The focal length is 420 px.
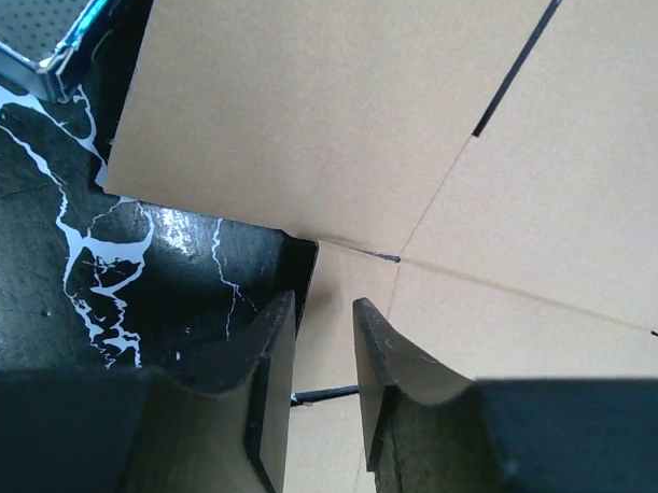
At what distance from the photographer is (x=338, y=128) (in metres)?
0.153

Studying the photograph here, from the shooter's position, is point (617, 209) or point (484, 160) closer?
point (484, 160)

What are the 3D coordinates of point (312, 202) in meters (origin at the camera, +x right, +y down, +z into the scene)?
(-0.006, -0.016, 0.158)

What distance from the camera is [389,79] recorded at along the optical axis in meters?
0.157

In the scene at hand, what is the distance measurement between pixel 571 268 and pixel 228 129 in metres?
0.189

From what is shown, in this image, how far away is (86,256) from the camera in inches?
4.95

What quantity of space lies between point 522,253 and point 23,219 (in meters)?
0.203

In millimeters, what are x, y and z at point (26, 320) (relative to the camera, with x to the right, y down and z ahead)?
(-86, 21, 119)

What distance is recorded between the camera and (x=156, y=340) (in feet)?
0.454

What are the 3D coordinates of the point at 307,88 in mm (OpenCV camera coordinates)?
(-7, -54, 144)

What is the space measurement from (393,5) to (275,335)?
12.2 centimetres

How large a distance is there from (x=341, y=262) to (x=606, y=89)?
6.18 inches

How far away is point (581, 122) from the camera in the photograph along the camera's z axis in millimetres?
201

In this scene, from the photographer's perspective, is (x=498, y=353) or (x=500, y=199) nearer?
(x=500, y=199)

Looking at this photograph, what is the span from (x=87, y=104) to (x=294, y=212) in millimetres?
73

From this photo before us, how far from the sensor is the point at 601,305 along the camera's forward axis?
240 mm

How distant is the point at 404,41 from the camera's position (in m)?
0.155

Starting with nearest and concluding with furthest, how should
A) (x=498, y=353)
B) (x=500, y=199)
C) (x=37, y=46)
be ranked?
1. (x=37, y=46)
2. (x=500, y=199)
3. (x=498, y=353)

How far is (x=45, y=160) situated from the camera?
11.8 centimetres

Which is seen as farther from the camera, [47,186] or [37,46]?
[47,186]

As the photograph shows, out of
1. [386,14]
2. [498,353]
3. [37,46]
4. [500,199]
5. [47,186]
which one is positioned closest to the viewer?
[37,46]

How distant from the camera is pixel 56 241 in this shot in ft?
0.398

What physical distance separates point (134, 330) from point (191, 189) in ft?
0.160
